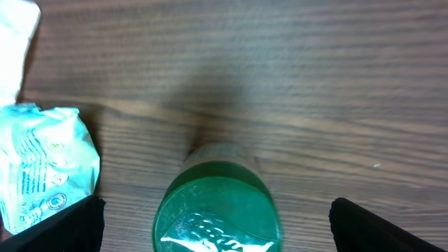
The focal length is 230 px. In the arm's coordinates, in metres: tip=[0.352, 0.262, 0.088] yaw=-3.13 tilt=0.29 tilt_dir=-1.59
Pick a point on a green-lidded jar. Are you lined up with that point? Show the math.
Green-lidded jar: at (217, 217)
Going straight down, the gripper lands at: (221, 204)
Error right in the image ≈ -0.002 m
Error up in the image ≈ -0.005 m
Image right, in the arm's axes = (cos(yaw), sin(yaw)) = (cos(-3.13), sin(-3.13)) = (-1.000, -0.012)
Image up, in the arm's axes = (-sin(yaw), cos(yaw)) = (0.012, -1.000)
Move = error right × image right + error up × image up = -0.002 × (-1.000, -0.012) + (-0.005) × (0.012, -1.000) = (0.002, 0.005) m
Goal = tip + move = (0.352, 0.262) + (0.002, 0.005) = (0.354, 0.267) m
Distance to move = √(0.002² + 0.005²) = 0.005 m
Lined up (within 0.02 m)? 0.005 < 0.02, so yes
